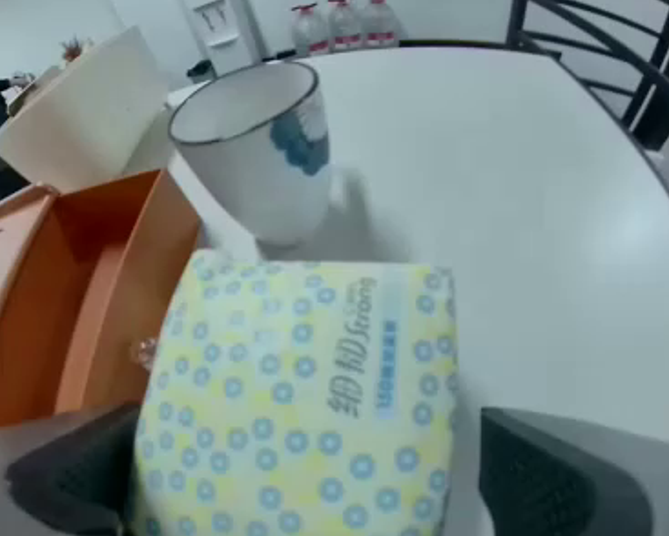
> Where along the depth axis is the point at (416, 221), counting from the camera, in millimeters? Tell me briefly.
Somewhere near 176 mm.
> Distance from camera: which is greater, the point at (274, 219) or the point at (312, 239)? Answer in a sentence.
That's the point at (312, 239).
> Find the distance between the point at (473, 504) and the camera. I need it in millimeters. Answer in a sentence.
It's roughly 96 mm from the lens.
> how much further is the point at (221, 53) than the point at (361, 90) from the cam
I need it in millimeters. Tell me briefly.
Roughly 1270 mm farther from the camera.
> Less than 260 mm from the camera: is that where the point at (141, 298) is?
Yes.
